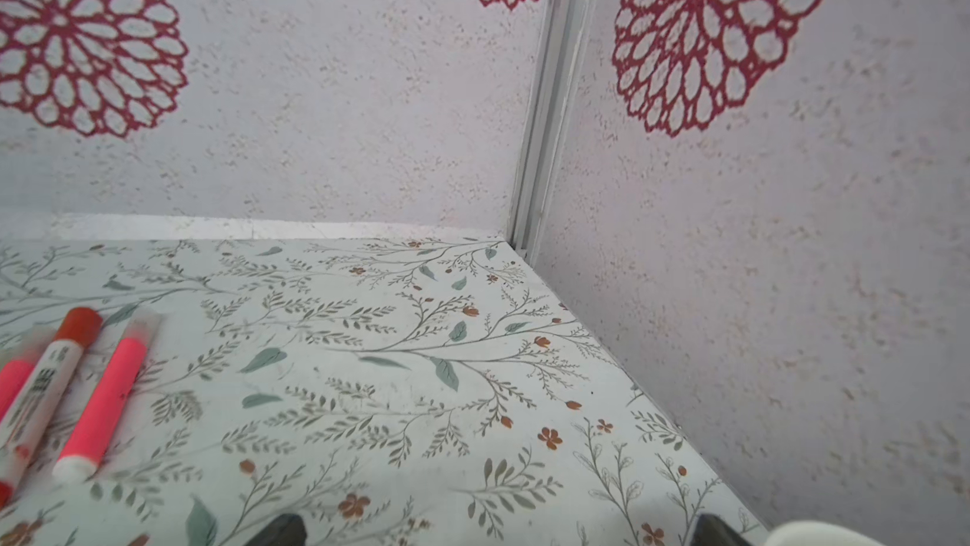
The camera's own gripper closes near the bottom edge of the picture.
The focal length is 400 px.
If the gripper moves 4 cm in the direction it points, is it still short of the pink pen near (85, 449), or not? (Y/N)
Y
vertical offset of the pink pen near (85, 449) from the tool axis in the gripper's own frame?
Go 5.8 cm down.
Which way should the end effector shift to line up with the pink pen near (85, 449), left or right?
I'm going with left.
